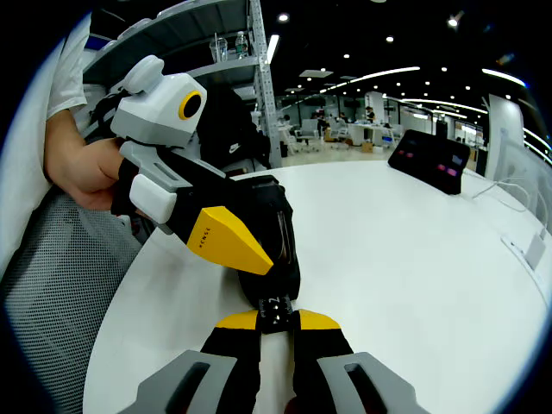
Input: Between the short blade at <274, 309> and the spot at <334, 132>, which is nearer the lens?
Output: short blade at <274, 309>
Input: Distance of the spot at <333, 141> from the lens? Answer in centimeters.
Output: 442
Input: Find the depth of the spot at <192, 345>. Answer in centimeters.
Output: 11
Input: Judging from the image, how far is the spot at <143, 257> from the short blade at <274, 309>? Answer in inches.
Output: 9
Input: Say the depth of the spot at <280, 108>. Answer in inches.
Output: 188
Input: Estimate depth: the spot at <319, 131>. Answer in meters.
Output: 4.63
